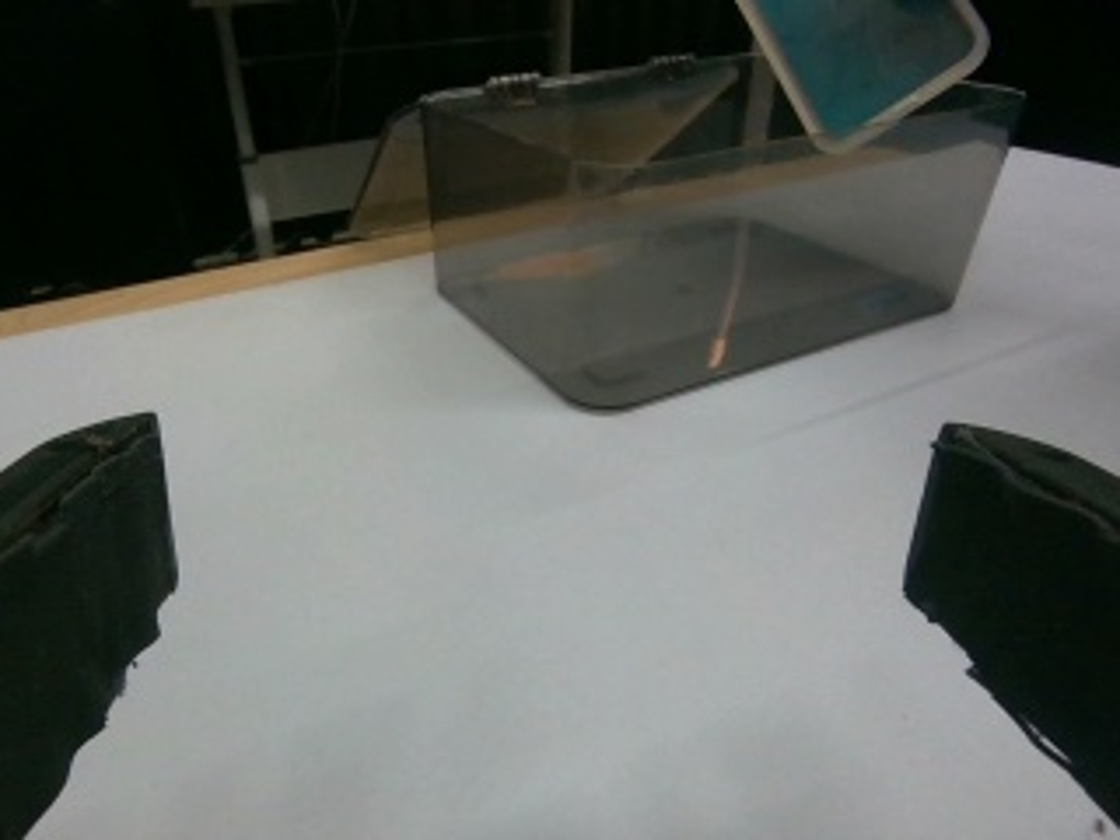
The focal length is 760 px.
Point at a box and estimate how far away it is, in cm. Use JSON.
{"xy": [666, 250], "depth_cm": 27.4}
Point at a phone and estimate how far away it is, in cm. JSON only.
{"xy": [869, 57], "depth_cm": 34.4}
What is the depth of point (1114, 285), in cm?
39.0
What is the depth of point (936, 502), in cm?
8.8
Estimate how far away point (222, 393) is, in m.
0.332
